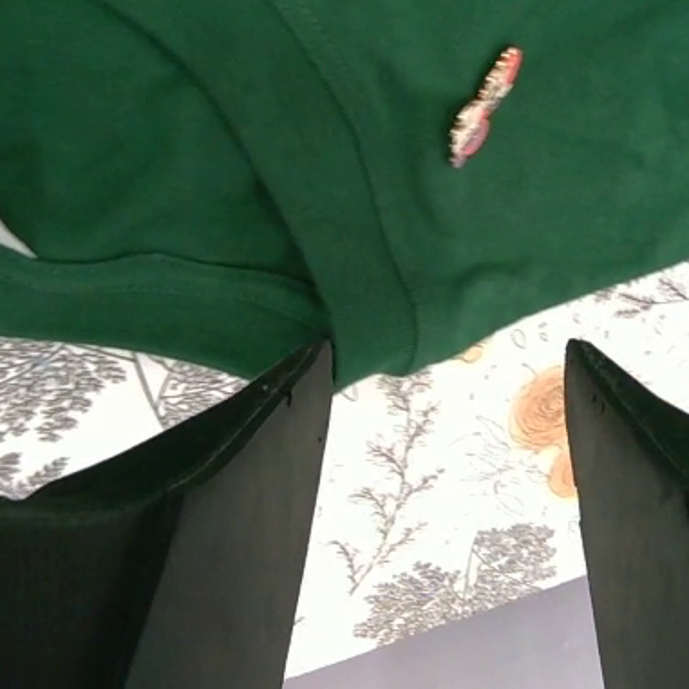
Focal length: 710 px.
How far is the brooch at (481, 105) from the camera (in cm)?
17.5
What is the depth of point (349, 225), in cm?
18.3
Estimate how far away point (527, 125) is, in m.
0.193
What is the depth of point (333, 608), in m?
0.273
